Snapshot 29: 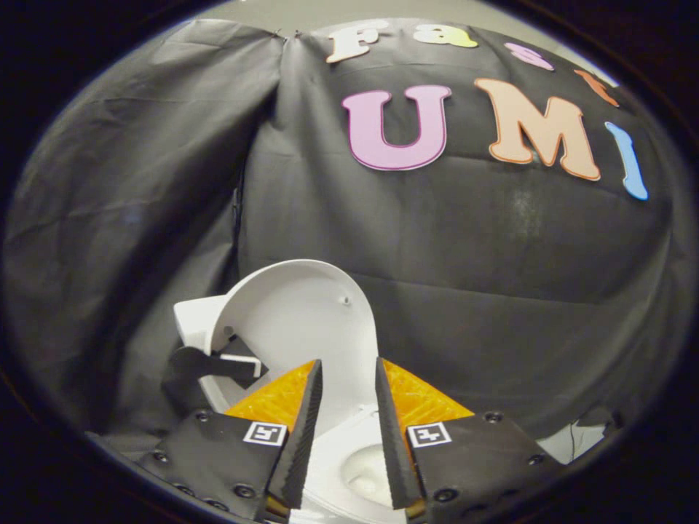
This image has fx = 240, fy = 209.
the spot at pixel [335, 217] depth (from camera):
62.3 cm
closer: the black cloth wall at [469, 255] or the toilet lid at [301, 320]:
the toilet lid
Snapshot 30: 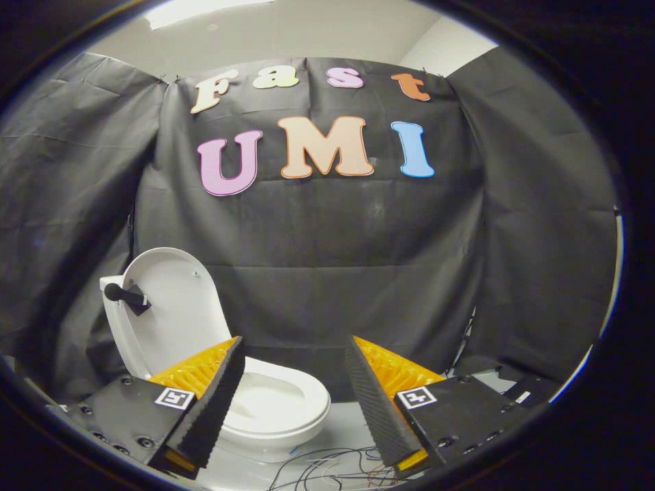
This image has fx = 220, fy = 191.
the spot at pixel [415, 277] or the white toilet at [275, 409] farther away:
the spot at pixel [415, 277]
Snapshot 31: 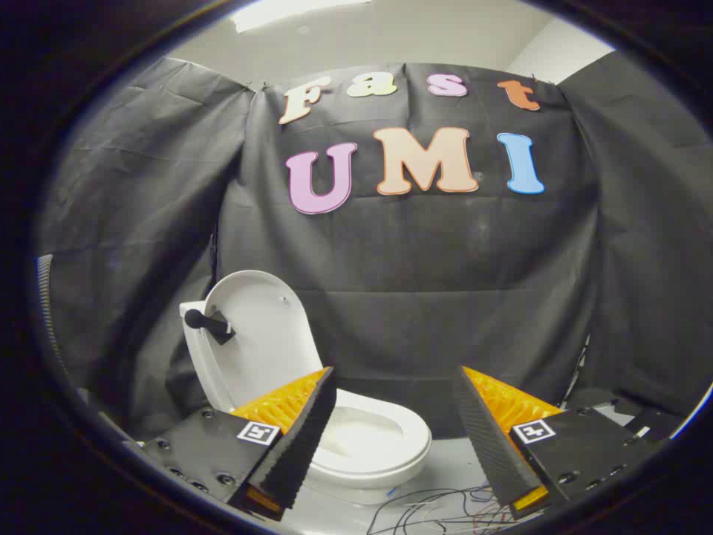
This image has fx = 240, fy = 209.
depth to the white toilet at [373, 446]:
44.9 cm
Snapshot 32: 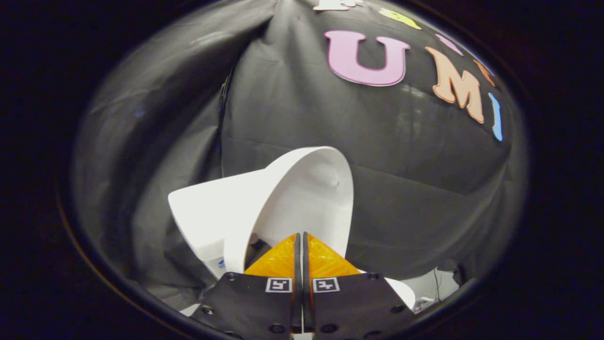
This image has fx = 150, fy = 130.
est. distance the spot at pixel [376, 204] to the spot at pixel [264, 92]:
60.3 cm
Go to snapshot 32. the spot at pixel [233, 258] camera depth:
9.8 cm
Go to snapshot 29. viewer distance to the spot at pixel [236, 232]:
72.5 cm
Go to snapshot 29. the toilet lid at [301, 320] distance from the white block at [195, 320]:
15.6 cm
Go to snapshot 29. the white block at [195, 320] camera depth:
25.0 cm
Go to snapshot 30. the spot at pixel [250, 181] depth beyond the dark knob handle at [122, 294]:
45.2 cm
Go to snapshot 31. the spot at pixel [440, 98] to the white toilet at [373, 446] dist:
128.9 cm
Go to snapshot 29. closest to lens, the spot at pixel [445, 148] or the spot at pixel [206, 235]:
the spot at pixel [445, 148]
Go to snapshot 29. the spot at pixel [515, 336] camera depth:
44.8 cm
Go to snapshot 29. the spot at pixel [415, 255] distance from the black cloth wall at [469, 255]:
12.7 cm
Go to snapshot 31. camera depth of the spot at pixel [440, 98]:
65.7 cm
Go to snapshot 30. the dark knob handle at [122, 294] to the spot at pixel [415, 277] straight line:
86.7 cm
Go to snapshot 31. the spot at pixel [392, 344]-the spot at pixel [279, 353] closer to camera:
the spot at pixel [279, 353]
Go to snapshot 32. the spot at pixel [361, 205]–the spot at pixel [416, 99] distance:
45.7 cm
